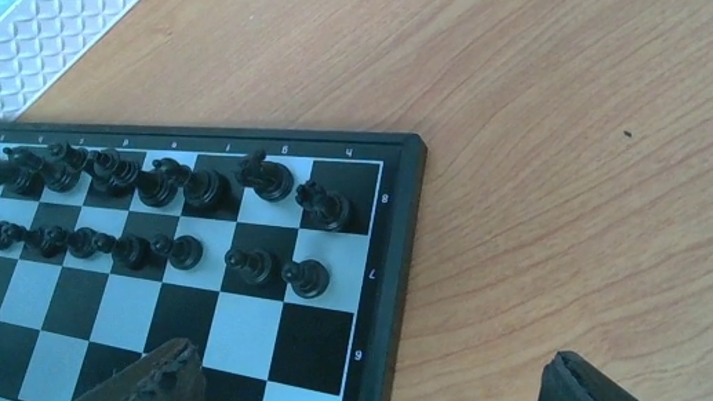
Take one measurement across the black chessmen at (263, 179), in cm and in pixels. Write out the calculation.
True size ~ 1.5 cm
Endpoints: (255, 191), (275, 162)
Size in pixels = sqrt((275 - 255)**2 + (191 - 162)**2) = 35 px
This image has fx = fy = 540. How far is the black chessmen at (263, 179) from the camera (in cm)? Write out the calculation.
Depth = focal length * true size / size in pixels = 540 * 1.5 / 35 = 23.1 cm
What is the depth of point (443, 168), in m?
0.238
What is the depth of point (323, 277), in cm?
21.7
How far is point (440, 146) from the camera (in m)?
0.242
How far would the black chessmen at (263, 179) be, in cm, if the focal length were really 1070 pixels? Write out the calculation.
Depth = focal length * true size / size in pixels = 1070 * 1.5 / 35 = 45.9 cm
